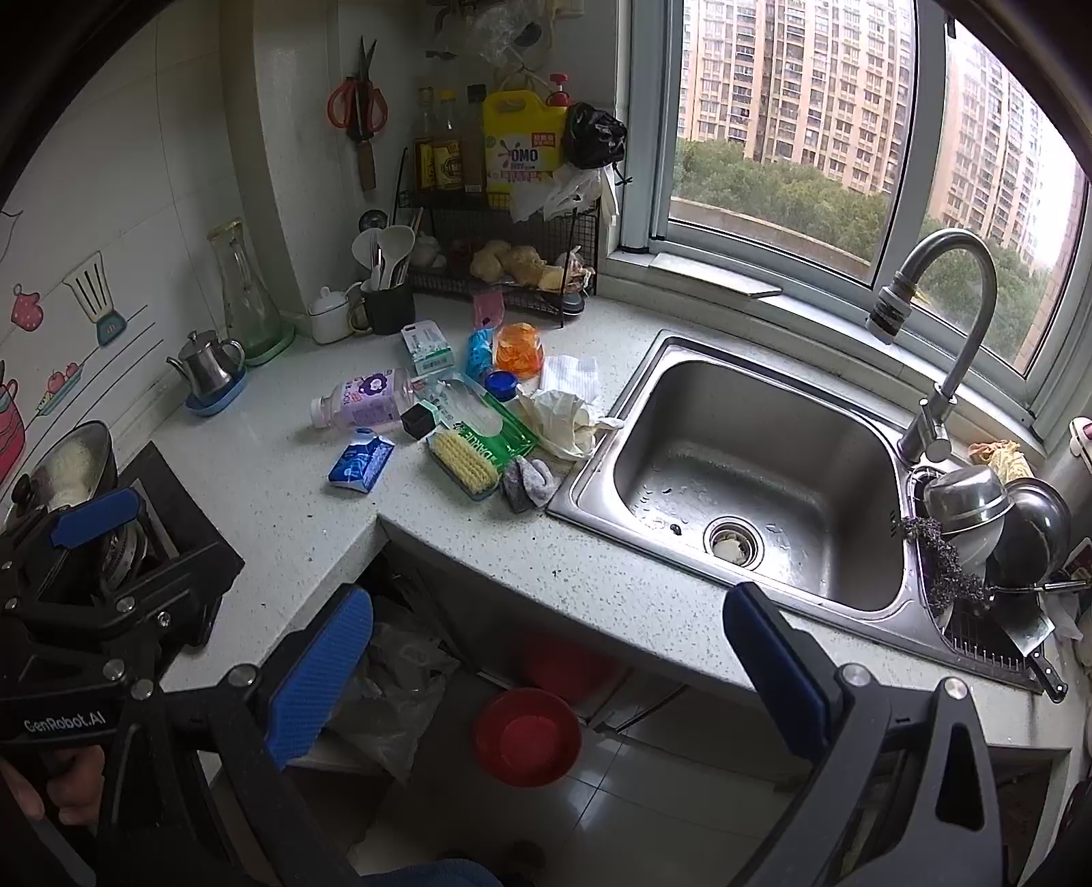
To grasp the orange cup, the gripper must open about 2.6 inches.
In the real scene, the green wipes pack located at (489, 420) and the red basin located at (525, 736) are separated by 32.1 inches, point to point.
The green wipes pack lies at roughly 19.9 inches from the camera.
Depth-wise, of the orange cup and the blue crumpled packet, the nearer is the blue crumpled packet.
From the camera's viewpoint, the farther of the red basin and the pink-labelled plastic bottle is the red basin.
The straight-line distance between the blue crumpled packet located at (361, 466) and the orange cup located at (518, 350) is 9.7 inches.
